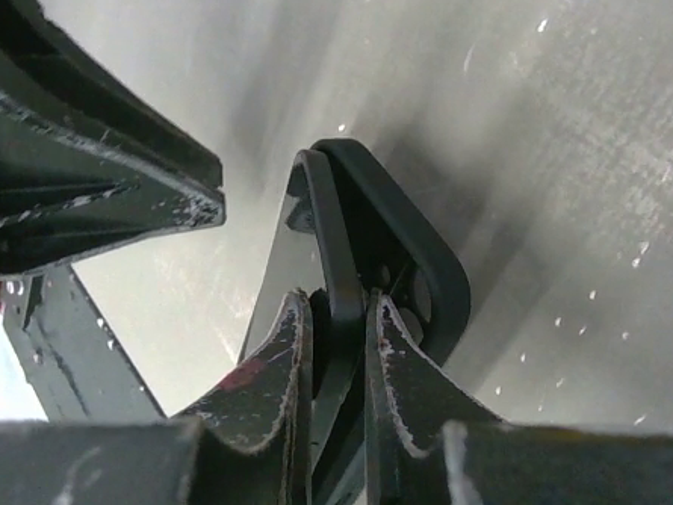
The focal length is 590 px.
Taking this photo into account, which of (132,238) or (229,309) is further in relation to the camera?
(229,309)

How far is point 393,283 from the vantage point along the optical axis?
148 mm

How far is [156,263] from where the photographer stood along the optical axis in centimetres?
30.9

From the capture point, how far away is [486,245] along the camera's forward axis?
0.173 meters

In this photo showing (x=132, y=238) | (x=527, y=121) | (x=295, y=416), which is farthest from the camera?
(x=132, y=238)

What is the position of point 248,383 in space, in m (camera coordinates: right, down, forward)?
(-0.013, 0.019, 0.090)

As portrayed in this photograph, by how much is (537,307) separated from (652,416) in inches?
1.53

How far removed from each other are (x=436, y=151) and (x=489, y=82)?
0.087 ft

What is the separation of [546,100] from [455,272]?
0.180 ft

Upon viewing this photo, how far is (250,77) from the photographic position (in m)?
0.240

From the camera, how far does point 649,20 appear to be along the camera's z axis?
0.441 feet

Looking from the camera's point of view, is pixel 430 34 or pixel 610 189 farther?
pixel 430 34

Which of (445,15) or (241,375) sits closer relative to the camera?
(241,375)

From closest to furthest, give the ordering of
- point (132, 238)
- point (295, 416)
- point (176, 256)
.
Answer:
1. point (295, 416)
2. point (132, 238)
3. point (176, 256)

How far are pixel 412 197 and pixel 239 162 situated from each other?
92 millimetres

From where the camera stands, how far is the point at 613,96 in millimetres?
142

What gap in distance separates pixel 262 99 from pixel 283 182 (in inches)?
1.38

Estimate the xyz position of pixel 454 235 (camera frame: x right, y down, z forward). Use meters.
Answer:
(0.036, -0.005, 0.180)

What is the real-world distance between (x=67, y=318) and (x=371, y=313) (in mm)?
324

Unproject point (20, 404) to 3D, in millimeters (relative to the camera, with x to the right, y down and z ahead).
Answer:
(-241, 116, 465)

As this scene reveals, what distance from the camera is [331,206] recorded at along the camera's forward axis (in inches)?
5.85

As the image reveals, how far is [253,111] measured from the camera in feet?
0.790

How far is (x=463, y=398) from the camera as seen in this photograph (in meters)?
0.085
